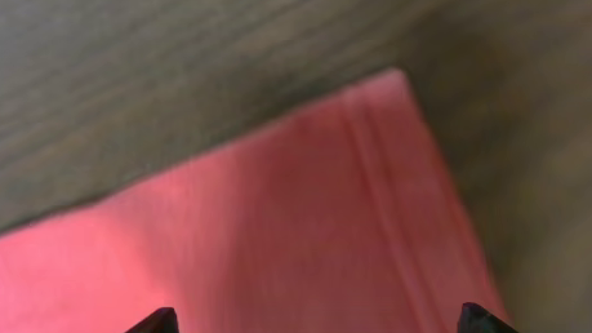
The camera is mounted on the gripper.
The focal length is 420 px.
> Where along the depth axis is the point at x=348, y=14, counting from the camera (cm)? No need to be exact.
13cm
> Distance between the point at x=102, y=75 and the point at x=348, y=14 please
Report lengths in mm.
83mm
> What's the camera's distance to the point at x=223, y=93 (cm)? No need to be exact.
13cm
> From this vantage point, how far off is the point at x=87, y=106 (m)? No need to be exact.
0.14m
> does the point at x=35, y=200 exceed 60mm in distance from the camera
yes
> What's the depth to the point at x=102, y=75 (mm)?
143mm
